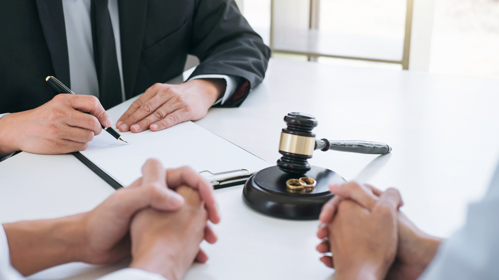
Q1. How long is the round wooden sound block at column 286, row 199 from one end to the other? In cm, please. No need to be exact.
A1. roughly 10 centimeters

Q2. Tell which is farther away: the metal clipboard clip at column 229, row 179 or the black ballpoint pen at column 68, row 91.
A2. the black ballpoint pen

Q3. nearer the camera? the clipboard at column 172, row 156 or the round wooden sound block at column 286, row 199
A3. the round wooden sound block

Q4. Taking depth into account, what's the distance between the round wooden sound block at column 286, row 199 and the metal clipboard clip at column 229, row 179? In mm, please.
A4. roughly 87 millimeters

